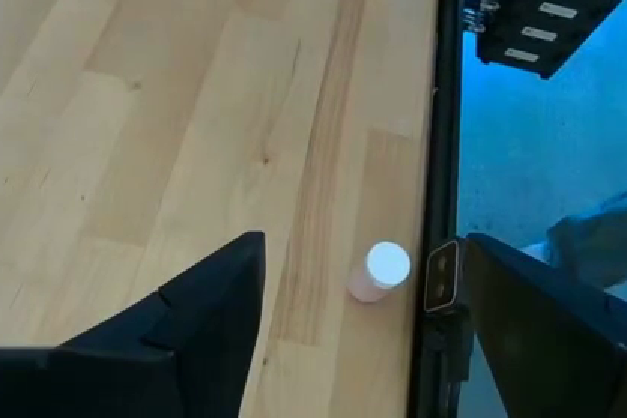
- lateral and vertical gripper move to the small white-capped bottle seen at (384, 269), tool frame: 3 centimetres right, 9 centimetres down.
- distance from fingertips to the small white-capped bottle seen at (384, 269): 18 centimetres.
